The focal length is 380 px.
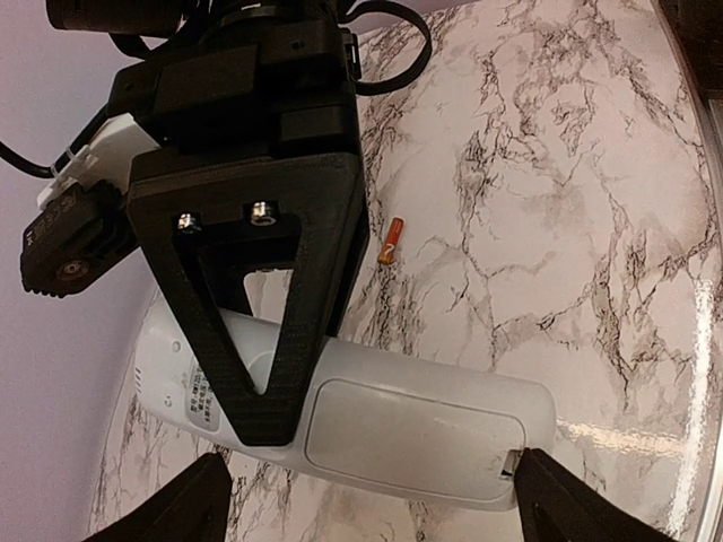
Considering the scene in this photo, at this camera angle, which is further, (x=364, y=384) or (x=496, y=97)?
(x=496, y=97)

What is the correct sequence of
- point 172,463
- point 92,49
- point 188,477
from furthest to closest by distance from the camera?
point 92,49, point 172,463, point 188,477

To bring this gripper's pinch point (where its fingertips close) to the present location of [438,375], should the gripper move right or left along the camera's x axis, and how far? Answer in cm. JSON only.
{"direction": "right", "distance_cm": 1.8}

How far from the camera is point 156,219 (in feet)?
0.309

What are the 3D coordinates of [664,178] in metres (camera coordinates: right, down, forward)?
(0.228, -0.077, 0.226)

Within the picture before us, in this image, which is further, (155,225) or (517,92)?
(517,92)

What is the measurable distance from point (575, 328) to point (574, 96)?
8.93 inches

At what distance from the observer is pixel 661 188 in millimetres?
226

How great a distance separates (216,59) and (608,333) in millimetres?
253

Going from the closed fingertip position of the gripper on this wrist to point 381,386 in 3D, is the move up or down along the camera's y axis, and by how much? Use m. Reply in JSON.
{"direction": "up", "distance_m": 0.024}

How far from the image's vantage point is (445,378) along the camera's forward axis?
10.2 centimetres

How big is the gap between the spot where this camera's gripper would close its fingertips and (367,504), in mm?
193

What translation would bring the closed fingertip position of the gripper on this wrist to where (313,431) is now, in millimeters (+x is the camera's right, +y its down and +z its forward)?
(-16, -10, 7)

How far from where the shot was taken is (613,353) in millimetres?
207

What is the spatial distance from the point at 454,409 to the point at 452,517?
17.4 centimetres

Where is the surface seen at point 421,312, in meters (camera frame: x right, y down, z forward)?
(0.042, 0.026, 0.296)

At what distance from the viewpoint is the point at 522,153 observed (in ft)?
1.006

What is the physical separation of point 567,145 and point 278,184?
288 millimetres

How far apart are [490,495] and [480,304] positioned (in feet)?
0.627

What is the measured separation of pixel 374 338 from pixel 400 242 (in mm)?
89

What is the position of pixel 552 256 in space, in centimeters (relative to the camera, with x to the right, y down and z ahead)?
(13.4, -1.6, 25.6)

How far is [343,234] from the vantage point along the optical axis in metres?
0.095

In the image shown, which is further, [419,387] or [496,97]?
[496,97]

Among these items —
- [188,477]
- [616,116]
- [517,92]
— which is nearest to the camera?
[188,477]

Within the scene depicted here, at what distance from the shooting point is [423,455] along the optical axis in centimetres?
9.7

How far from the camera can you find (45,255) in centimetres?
11.5

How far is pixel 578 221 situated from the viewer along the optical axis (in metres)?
0.255
